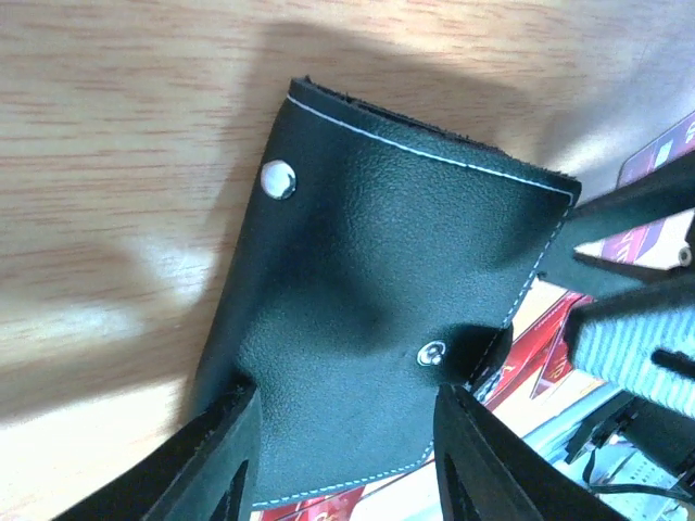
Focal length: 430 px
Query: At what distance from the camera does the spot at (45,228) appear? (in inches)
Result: Looks like 2.6 in.
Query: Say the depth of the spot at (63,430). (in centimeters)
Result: Roughly 8.7 cm from the viewpoint.
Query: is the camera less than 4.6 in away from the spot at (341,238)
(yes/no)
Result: Yes
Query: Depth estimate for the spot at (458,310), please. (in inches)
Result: Looks like 4.1 in.
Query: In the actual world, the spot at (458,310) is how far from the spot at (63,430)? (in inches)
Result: 3.6 in
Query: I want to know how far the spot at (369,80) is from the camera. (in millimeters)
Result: Looks like 82 mm.
